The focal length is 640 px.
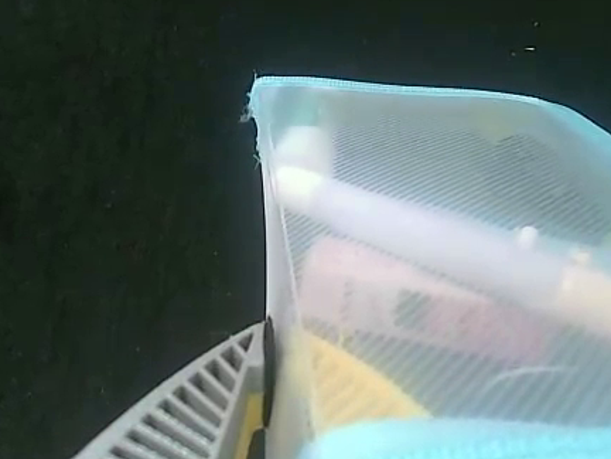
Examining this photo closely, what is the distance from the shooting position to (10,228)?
10.24 inches

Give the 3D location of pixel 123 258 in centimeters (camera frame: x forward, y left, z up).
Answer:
(25.6, 7.1, -1.1)

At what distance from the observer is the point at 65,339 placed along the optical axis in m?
0.25

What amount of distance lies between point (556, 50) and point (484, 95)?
0.05 m

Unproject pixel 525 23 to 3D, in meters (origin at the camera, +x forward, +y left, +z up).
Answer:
(0.284, -0.097, 0.091)

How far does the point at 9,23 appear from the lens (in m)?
0.29

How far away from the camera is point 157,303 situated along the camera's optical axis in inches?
9.89

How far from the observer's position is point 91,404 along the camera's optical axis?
0.24 meters

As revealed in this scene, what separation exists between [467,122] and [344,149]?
2.05 inches

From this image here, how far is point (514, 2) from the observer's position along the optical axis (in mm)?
287

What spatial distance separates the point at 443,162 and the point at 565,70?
0.08 meters

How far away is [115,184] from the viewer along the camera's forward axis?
0.868 feet

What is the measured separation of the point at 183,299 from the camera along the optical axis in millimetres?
252

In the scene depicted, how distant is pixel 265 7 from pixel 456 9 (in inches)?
3.31

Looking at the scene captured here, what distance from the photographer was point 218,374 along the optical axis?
4.79 inches

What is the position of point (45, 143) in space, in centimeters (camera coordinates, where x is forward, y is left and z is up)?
(27.0, 10.5, 3.5)

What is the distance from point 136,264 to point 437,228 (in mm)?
117

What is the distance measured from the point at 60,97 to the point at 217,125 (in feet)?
0.22
